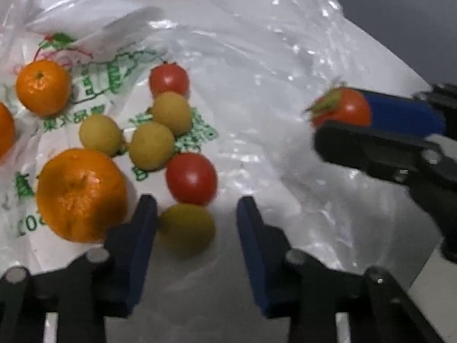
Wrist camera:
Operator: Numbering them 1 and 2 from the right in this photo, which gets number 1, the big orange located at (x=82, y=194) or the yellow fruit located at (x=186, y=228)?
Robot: the yellow fruit
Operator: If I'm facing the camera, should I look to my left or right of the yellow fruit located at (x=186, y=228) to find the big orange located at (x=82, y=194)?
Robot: right
